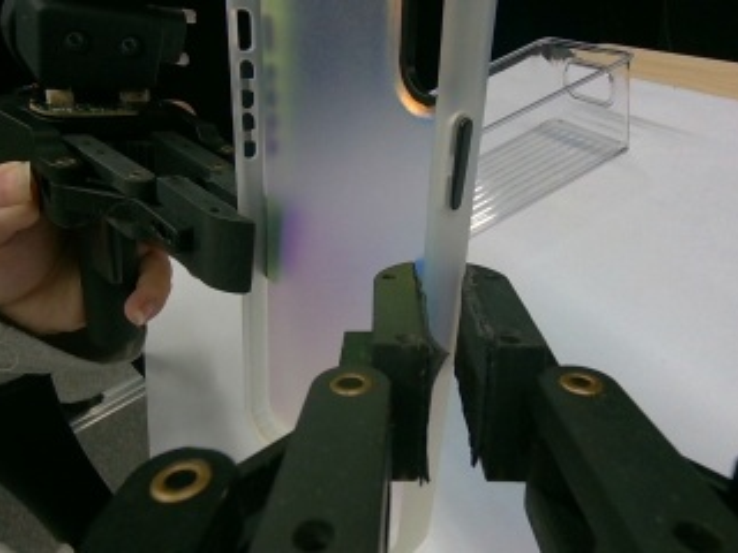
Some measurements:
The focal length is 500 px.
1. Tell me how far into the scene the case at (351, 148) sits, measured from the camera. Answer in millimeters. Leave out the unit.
129
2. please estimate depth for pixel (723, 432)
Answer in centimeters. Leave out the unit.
20.1
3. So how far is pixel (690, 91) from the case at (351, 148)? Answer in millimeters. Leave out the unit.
415
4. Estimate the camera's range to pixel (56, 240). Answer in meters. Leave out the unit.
0.230
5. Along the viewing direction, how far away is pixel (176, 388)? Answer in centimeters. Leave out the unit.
33.6
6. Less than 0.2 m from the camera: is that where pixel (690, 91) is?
No.
